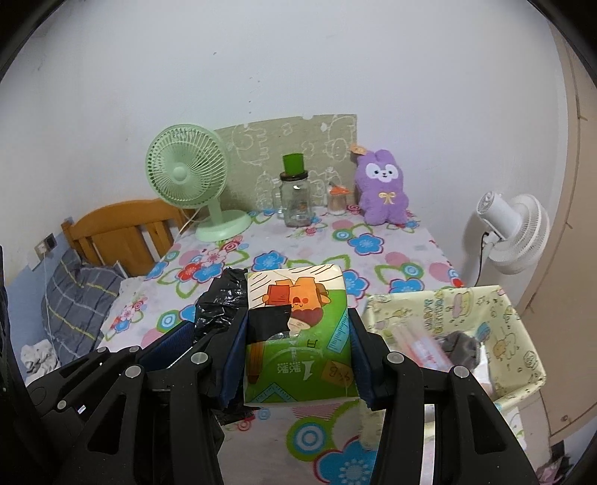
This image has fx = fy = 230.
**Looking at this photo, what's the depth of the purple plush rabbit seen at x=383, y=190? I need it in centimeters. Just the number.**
54.0

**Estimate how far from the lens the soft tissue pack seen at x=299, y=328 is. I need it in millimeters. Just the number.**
100

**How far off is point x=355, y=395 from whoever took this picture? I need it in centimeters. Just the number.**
8.4

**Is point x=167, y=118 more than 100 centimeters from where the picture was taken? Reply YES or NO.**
NO

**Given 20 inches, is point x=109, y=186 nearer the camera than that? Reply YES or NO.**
NO

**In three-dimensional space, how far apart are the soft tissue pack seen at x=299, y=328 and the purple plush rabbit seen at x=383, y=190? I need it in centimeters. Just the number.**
52.9

